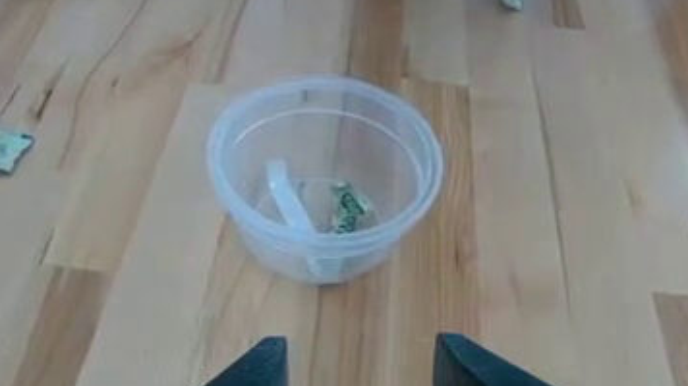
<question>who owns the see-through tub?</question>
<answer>can't tell from the photo</answer>
<question>i need the depth for the surface at (86, 139)
In m, please.</question>
<answer>About 0.352 meters.</answer>
<question>Could you check if the surface at (663, 238) is closer to the camera than 0.7 meters?</question>
<answer>Yes.</answer>
<question>Is the surface at (134, 53) or is the cup located at (323, 176) the farther one from the camera?</question>
<answer>The surface at (134, 53).</answer>
<question>Measured from the camera, is the surface at (455, 292) farther than the surface at (229, 80)?</question>
<answer>No.</answer>
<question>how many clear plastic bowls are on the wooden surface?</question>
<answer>just one</answer>
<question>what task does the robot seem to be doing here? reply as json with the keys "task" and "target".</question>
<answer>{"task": "putting small wrapped items into a container", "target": "clear round plastic bowl"}</answer>
